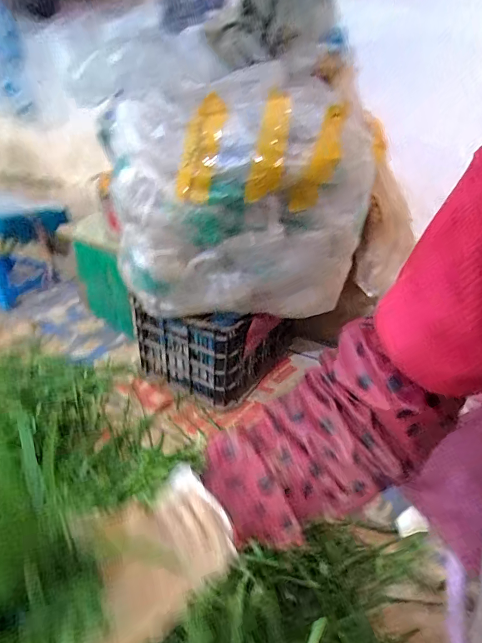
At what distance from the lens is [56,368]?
1045 mm

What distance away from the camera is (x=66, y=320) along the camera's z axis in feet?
4.103

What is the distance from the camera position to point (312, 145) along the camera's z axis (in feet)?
2.070

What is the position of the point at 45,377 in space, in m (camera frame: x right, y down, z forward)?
(-0.488, 0.139, 1.002)

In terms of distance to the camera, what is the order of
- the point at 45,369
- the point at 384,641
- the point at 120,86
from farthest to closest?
the point at 45,369
the point at 120,86
the point at 384,641

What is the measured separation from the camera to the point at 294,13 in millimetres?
739

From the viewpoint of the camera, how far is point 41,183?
159.6 cm

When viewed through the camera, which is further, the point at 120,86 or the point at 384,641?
the point at 120,86

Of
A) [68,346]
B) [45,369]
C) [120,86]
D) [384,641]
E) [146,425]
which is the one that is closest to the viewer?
[384,641]

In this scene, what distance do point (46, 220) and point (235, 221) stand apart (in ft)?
2.528

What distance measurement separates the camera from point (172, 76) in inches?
27.73

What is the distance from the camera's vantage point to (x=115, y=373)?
3.477 ft

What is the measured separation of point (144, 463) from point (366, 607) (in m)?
0.472

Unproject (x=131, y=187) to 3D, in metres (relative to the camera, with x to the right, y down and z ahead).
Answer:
(-0.188, -0.228, 0.687)

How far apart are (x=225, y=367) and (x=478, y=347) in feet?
2.323

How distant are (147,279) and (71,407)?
1.248 ft

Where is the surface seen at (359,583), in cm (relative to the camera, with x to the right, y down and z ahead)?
(19.6, 43.3, 66.4)

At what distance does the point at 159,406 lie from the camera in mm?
975

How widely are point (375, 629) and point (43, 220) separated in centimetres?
127.4

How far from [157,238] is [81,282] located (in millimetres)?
642

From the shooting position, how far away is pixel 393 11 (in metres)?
0.820

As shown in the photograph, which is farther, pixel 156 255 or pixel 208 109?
pixel 156 255

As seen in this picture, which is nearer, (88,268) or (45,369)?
(45,369)
